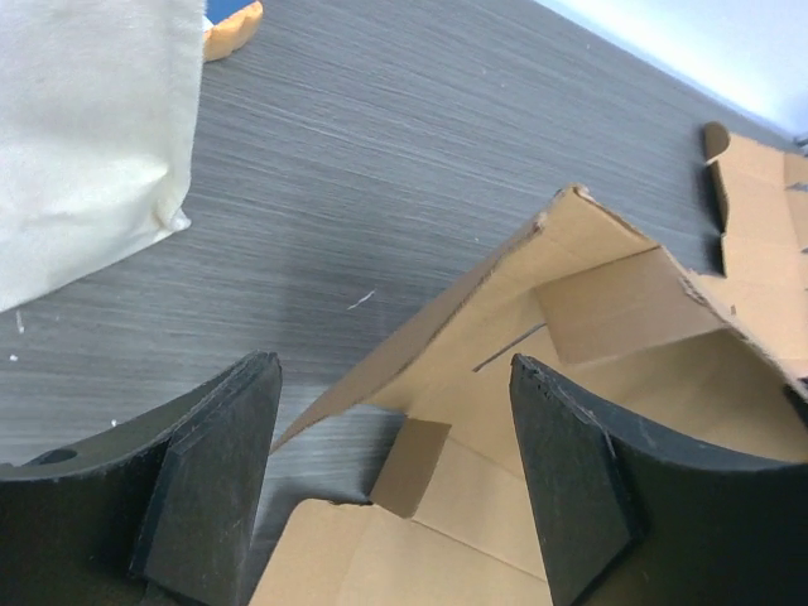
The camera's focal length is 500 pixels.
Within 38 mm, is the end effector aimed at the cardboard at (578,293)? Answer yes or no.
No
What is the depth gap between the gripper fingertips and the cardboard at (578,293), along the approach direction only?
64 mm
